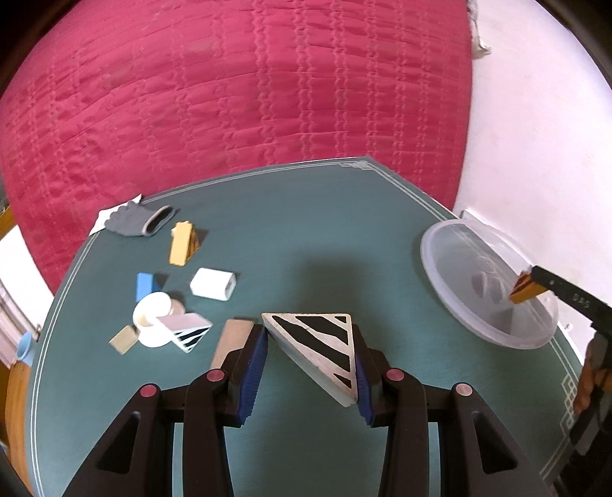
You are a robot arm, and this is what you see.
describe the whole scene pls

A dark green table with pale line trim stands in front of a quilted pinkish-red cover and a white wall. Small blocks in various colours and a grey glove-like item are on the left, and a translucent round container is on the right. The near gripper holds a striped triangular piece, while a second dark gripper on the right holds an orange-yellow block above the container.

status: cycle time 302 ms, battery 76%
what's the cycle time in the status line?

302 ms

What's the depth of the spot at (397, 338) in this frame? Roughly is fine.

211 millimeters.

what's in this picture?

A gripper holds a black-and-white striped triangular block over a dark green table with several small blocks and a translucent container on it.

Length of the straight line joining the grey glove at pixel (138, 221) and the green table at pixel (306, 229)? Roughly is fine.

329 millimeters.

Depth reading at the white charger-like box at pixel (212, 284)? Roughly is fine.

241 millimeters.

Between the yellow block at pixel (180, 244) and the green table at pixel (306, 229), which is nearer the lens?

The yellow block.

